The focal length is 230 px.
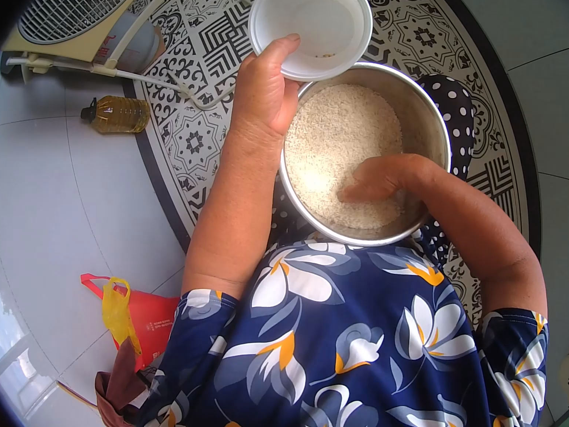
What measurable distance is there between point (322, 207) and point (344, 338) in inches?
7.96

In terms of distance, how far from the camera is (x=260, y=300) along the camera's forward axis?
8.12 inches

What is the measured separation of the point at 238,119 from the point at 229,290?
0.598ft

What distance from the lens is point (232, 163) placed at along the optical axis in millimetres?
213

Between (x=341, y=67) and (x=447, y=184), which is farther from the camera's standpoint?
(x=447, y=184)

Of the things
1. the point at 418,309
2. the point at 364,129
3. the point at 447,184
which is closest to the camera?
the point at 418,309

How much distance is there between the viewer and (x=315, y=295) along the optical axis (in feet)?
0.69

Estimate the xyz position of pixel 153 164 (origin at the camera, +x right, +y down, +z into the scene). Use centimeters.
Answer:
(-59.9, -22.2, 89.7)

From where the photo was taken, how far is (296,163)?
1.075 feet

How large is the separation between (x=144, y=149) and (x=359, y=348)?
1107mm

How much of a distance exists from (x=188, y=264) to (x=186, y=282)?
0.87 inches

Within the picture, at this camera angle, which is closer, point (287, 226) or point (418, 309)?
point (418, 309)

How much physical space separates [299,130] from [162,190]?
2.773 feet

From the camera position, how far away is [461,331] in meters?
0.14

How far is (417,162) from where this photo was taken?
22.9 centimetres

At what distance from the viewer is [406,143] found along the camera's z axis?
370 mm

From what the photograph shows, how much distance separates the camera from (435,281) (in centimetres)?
20.4

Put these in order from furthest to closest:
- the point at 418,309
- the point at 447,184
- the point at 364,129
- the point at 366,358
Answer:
the point at 364,129
the point at 447,184
the point at 418,309
the point at 366,358

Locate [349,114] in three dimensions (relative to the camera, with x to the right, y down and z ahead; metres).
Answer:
(0.095, -0.151, 0.310)

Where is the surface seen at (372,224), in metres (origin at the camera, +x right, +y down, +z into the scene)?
(0.128, 0.015, 0.312)

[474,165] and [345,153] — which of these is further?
[474,165]

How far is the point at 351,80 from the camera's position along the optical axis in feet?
0.94

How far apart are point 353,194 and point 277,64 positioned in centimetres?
20.0
